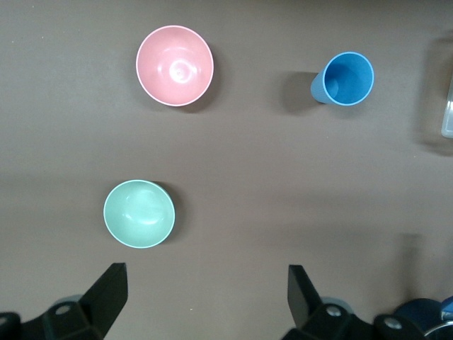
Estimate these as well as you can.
Direction to move the gripper sideways, toward the pink bowl at pixel (175, 63): left.
The vertical direction in the picture that takes the pink bowl at pixel (175, 63) to the green bowl at pixel (139, 209) is down.
As seen in the photo, from the gripper the green bowl at pixel (139, 209) is off to the left.
